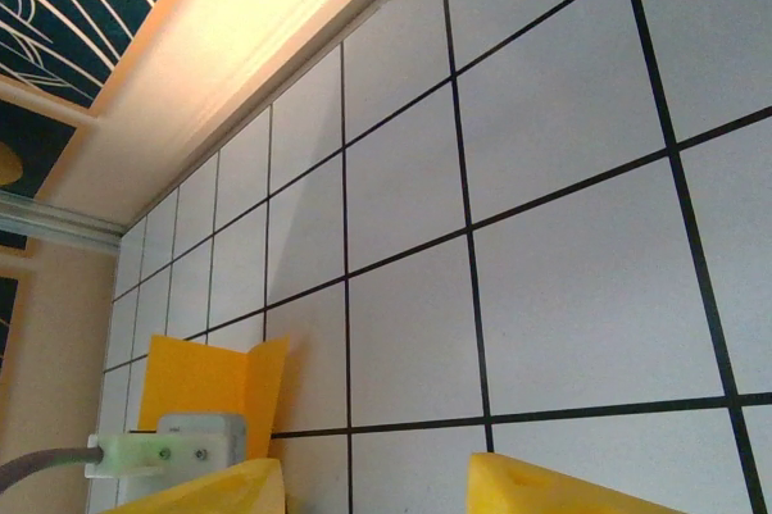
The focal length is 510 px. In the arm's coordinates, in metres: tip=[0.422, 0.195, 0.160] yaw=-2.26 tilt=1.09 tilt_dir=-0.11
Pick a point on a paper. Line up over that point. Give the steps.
Paper: pixel (214, 381)
Going straight down, the gripper lands at: (659, 481)
Error right in the image ≈ -0.275 m
Error up in the image ≈ 0.077 m
Image right, in the arm's axes = (cos(yaw), sin(yaw)) = (cos(-2.26), sin(-2.26)) = (-0.636, -0.772)
Image up, in the arm's axes = (-sin(yaw), cos(yaw)) = (0.772, -0.636)
Move = error right × image right + error up × image up = -0.275 × (-0.636, -0.772) + 0.077 × (0.772, -0.636) = (0.234, 0.163) m
New position = tip + move = (0.422, 0.195) + (0.234, 0.163) = (0.656, 0.358) m
Distance to move = √(0.234² + 0.163²) = 0.285 m
Lined up to begin with (within 0.02 m)? 0.285 ≥ 0.02, so no
